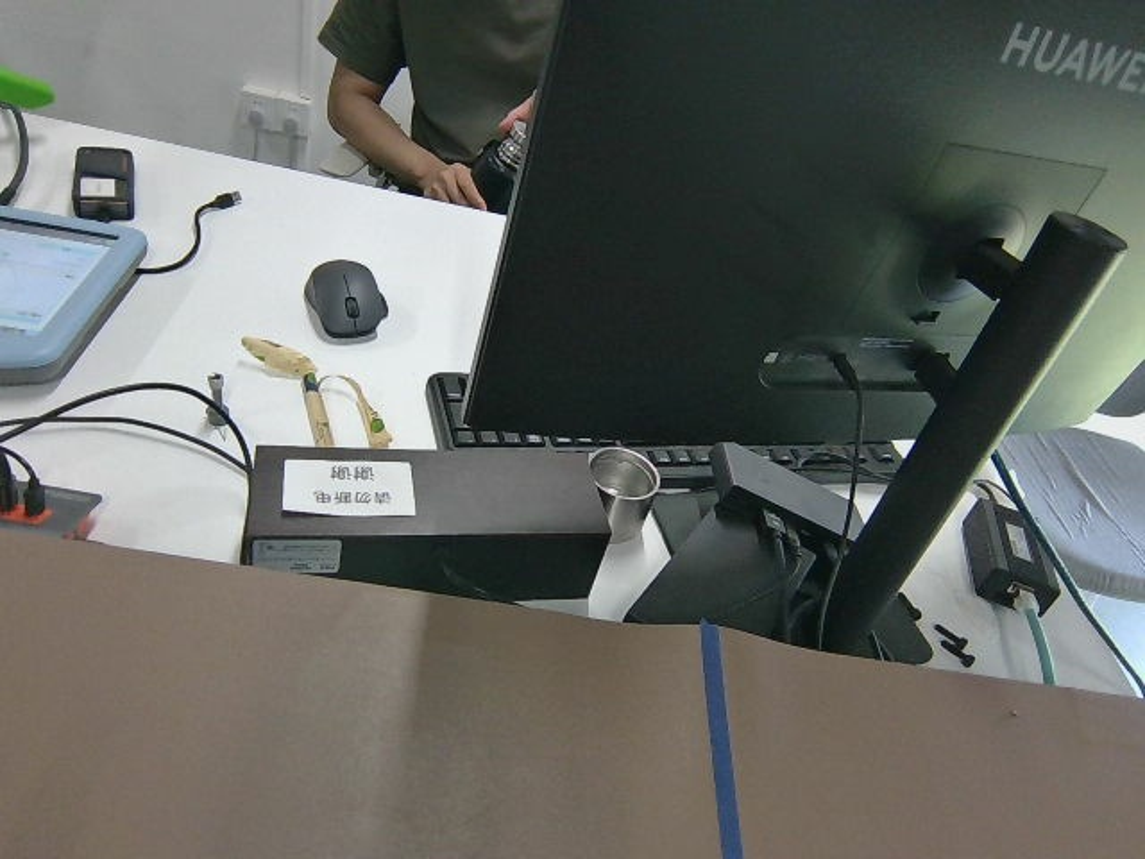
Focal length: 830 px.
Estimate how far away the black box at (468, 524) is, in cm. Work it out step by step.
Real size ~ 22.4 cm
Opposite edges: (248, 521), (607, 526)
Size in pixels = sqrt((607 - 248)**2 + (526 - 521)**2) = 359 px
Distance = focal length * real size / size in pixels = 830 * 22.4 / 359 = 51.8 cm
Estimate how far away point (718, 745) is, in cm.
39.9
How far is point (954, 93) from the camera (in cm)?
40.1
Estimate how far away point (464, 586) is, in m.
0.506
